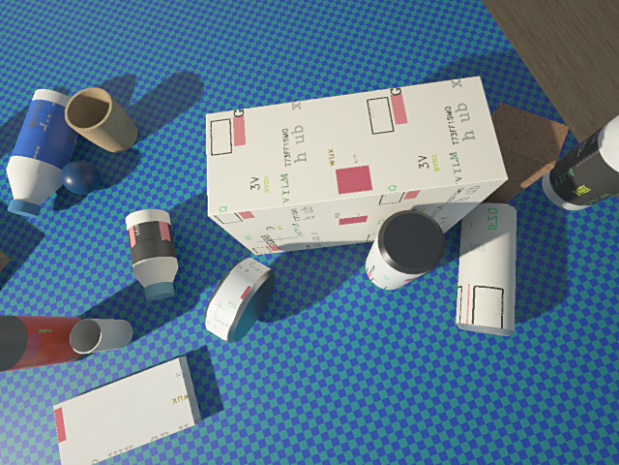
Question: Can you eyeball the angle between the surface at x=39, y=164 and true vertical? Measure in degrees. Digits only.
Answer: 45

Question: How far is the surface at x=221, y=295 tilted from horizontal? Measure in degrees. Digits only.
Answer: 4

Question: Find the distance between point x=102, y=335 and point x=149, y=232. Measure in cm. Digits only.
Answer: 11.6

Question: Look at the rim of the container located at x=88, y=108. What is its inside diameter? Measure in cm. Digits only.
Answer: 5.3

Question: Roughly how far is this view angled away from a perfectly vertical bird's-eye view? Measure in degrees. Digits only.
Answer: 15

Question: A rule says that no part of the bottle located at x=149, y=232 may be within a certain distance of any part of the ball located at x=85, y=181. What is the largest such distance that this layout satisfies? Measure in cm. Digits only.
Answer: 7.6

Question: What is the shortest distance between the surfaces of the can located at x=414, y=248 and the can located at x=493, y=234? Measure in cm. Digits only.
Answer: 4.5

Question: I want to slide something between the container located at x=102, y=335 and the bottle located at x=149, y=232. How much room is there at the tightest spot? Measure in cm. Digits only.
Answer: 4.1

